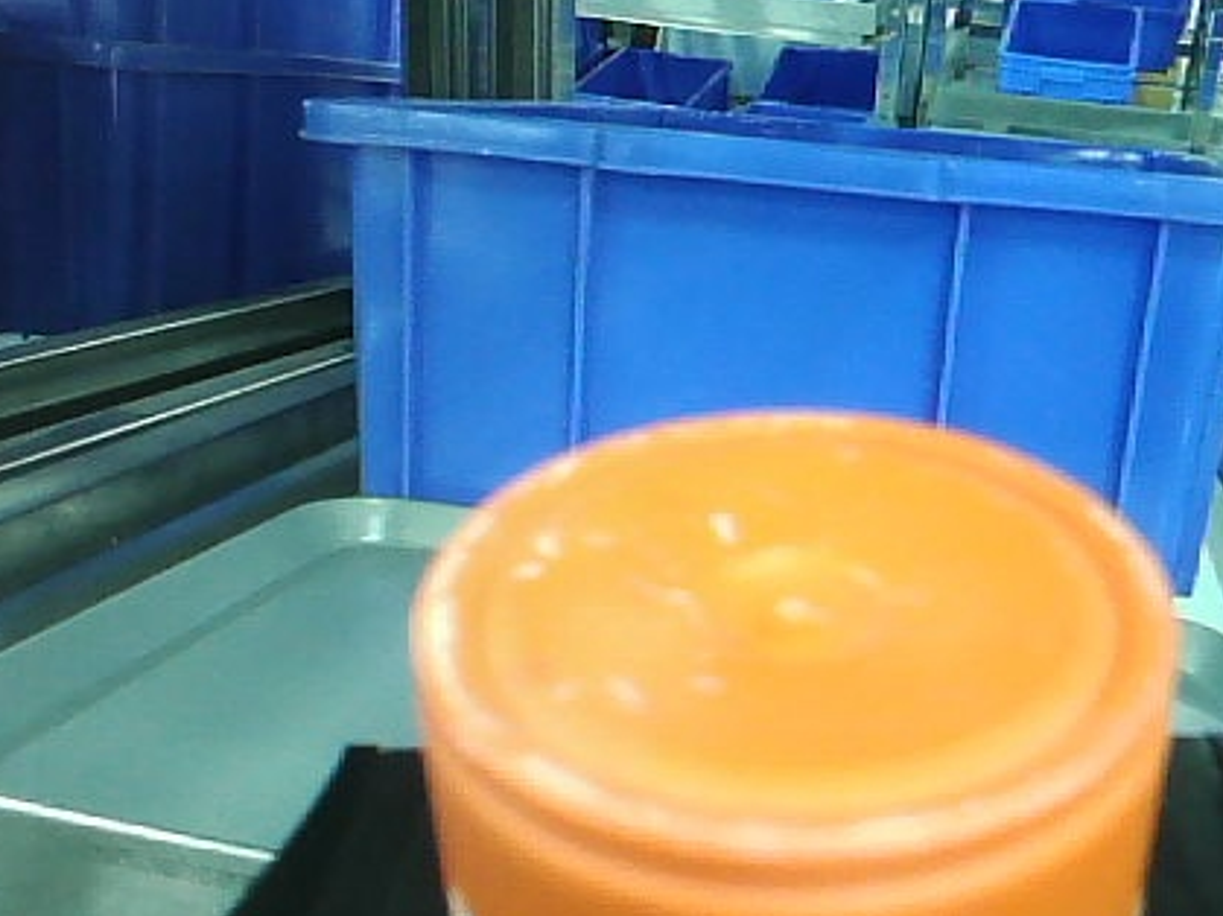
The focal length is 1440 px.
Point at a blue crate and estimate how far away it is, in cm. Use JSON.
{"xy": [804, 287], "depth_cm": 52.2}
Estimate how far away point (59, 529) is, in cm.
52.8
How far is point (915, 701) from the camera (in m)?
0.077
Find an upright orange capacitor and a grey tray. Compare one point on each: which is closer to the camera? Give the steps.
Upright orange capacitor: at (798, 666), depth ≈ 8.0 cm
Grey tray: at (161, 666), depth ≈ 43.9 cm
Compare the depths: 8.0 < 43.9
Closer to the camera: upright orange capacitor
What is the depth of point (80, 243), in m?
0.861
